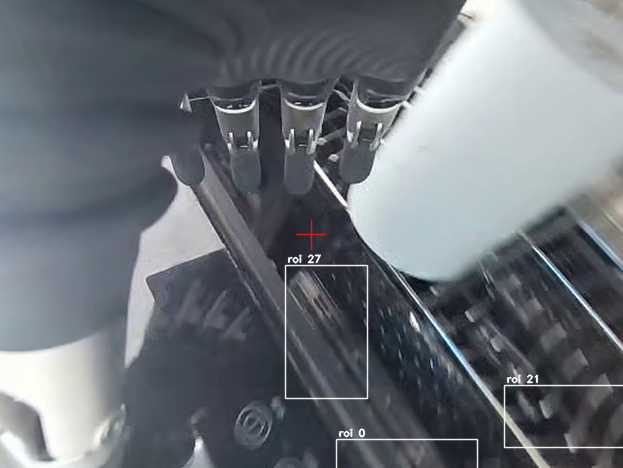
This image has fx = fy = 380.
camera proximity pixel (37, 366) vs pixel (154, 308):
pixel (37, 366)
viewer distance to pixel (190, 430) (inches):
5
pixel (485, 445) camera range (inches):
8
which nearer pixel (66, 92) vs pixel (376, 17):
pixel (66, 92)
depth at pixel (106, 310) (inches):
2
